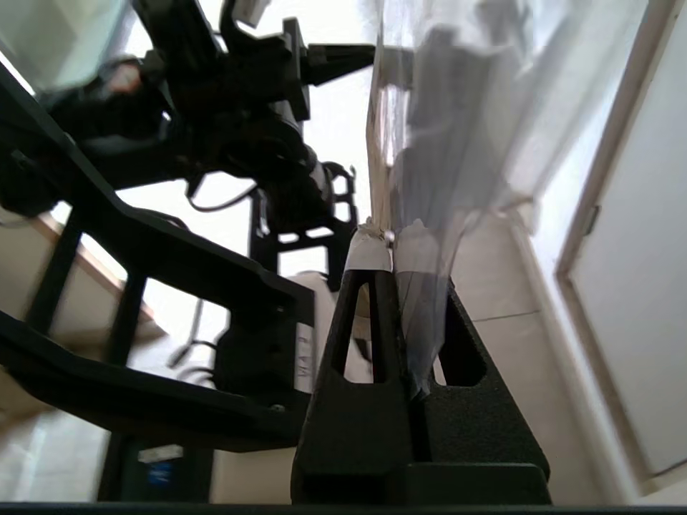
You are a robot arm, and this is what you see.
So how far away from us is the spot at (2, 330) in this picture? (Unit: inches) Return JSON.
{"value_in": 5.5}
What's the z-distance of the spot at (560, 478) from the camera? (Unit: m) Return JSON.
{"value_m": 1.174}
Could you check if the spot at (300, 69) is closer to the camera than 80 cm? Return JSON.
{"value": true}
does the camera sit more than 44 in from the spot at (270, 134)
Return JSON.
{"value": false}
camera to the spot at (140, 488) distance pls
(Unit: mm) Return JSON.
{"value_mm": 444}
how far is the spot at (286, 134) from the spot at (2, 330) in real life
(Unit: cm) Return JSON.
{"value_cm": 36.9}
